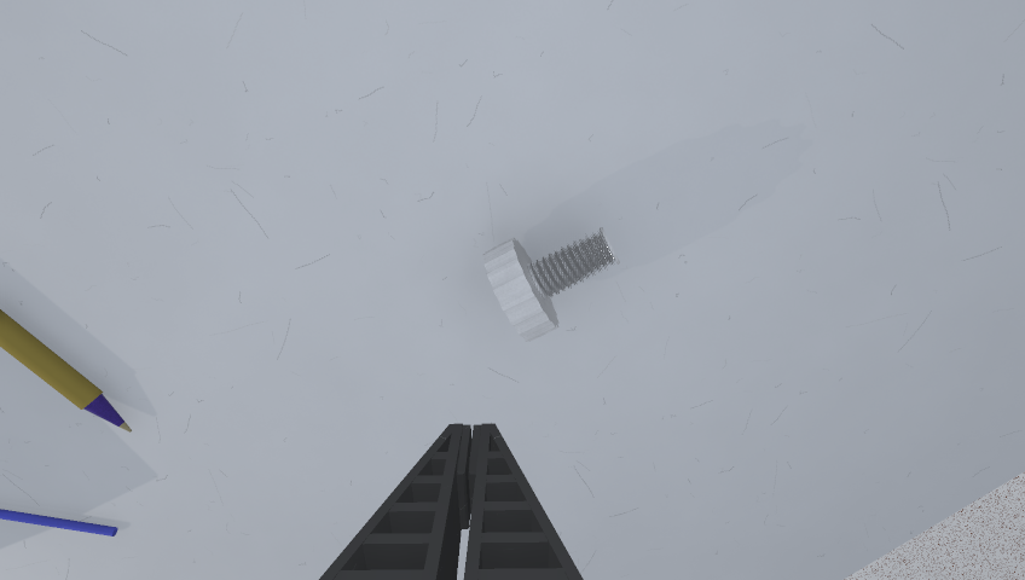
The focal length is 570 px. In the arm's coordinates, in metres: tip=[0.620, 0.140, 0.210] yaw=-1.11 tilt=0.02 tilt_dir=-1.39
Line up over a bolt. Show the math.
Bolt: pixel (542, 279)
Where the gripper would land: (489, 247)
Offset right in the image ≈ 0.020 m
Offset up in the image ≈ -0.004 m
Image right, in the arm's axes = (cos(yaw), sin(yaw)) = (cos(-1.11), sin(-1.11)) = (0.445, -0.896)
Image up, in the arm's axes = (-sin(yaw), cos(yaw)) = (0.896, 0.445)
Move = offset right * image right + offset up * image up = 0.020 * (0.445, -0.896) + (-0.004) * (0.896, 0.445) = (0.005, -0.020) m
New position = tip + move = (0.620, 0.140) + (0.005, -0.020) = (0.625, 0.120) m
Length of the move = sqrt(0.005^2 + (-0.020)^2) = 0.021 m
Lined up already (within 0.02 m)? 0.021 >= 0.02, so no
